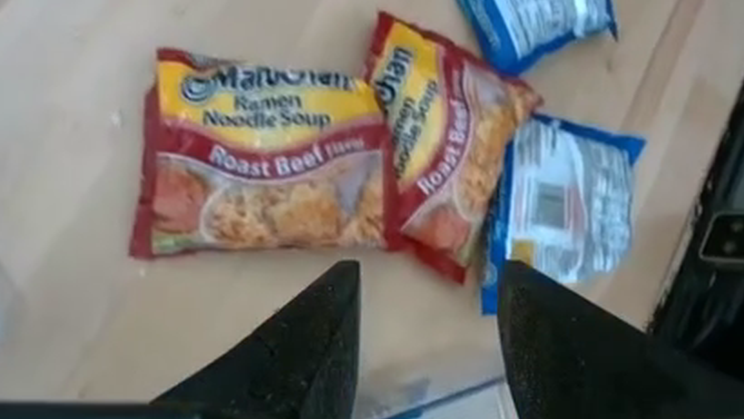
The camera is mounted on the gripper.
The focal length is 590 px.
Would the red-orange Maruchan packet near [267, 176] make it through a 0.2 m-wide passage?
Yes
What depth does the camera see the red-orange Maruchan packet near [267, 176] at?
Around 30.9 cm.
